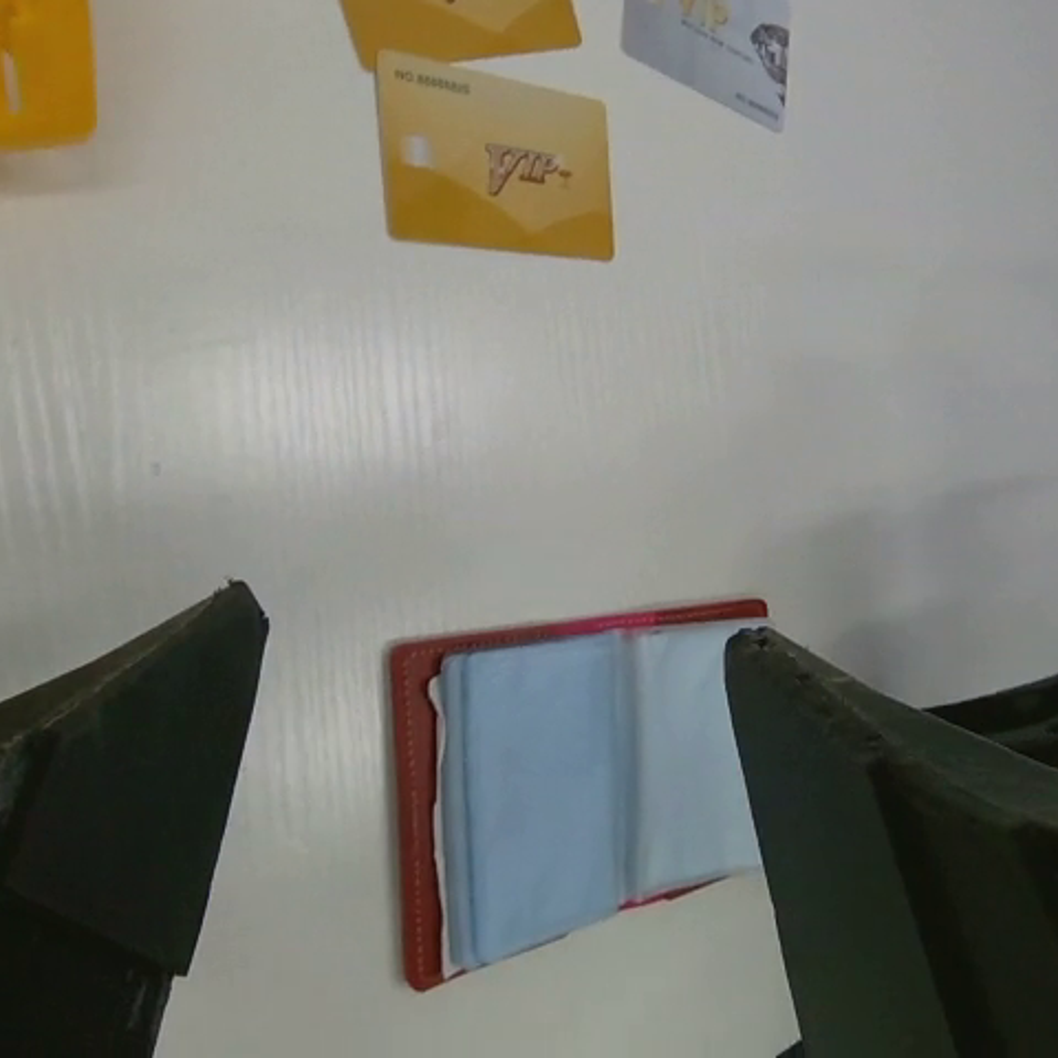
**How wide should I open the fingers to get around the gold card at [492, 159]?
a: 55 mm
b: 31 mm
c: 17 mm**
a: 55 mm

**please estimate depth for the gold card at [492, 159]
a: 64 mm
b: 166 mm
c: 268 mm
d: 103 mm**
c: 268 mm

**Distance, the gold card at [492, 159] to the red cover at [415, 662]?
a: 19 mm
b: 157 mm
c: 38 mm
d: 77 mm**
b: 157 mm

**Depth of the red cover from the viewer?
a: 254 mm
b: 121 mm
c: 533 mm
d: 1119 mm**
a: 254 mm

